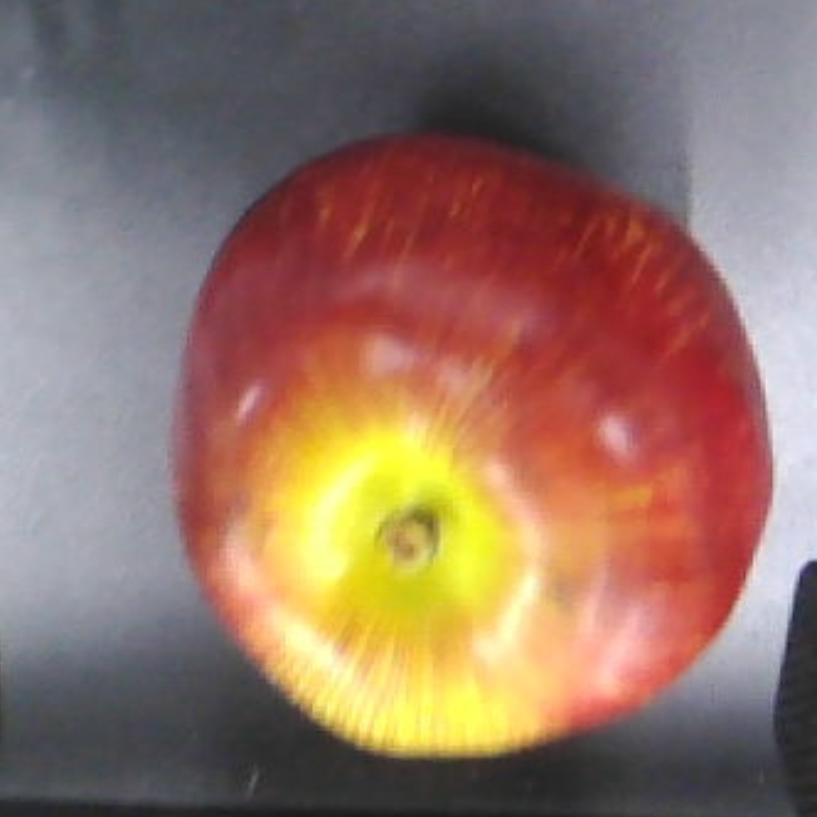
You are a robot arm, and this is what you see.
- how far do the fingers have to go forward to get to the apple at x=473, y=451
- Approximately 14 mm
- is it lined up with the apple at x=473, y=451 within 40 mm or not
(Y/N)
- Y
